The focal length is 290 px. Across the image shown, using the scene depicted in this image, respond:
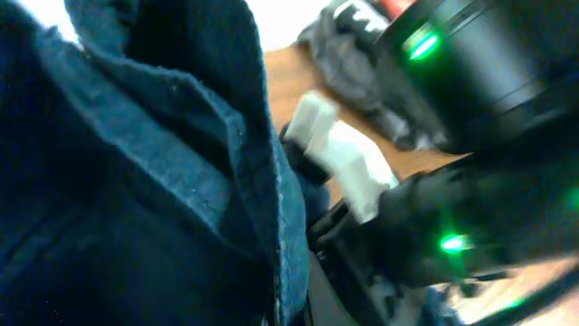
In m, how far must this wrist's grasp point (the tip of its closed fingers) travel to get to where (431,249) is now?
0.085

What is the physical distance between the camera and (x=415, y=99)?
12.4 cm

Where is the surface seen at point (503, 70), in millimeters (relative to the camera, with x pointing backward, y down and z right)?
(-103, -33, 76)

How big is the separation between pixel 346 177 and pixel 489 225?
0.239 ft

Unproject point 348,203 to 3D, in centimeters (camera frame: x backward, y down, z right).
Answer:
(-16.8, 2.3, 3.3)

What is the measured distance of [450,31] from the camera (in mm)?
105

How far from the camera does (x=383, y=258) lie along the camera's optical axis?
0.523ft

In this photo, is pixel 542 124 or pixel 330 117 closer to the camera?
pixel 542 124

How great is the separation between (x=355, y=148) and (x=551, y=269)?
0.287 metres

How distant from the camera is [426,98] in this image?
119 millimetres

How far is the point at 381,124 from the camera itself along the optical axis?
38.0 centimetres

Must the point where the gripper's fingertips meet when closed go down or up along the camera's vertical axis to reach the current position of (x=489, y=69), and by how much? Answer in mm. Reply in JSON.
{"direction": "up", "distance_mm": 68}

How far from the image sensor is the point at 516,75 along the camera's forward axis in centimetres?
10.2

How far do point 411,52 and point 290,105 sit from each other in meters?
0.284

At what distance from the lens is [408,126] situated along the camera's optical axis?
36.2 cm

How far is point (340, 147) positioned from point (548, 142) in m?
0.093

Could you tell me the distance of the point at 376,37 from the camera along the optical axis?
0.381m

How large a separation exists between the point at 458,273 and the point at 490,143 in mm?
68

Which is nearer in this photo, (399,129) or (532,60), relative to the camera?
(532,60)

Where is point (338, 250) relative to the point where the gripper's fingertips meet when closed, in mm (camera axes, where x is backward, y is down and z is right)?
(-54, 11, 26)

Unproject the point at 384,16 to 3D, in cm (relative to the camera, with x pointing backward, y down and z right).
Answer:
(-39.9, -20.0, 12.9)

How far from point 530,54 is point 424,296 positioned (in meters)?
0.134

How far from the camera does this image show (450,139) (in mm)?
125

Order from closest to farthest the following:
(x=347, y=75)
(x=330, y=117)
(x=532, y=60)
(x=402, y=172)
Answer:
(x=532, y=60)
(x=330, y=117)
(x=402, y=172)
(x=347, y=75)

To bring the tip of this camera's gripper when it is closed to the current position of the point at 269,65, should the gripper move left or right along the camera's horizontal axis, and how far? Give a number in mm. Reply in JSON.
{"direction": "left", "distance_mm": 31}

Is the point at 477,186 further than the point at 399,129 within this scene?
No

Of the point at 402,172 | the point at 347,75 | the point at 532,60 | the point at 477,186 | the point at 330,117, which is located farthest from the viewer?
the point at 347,75
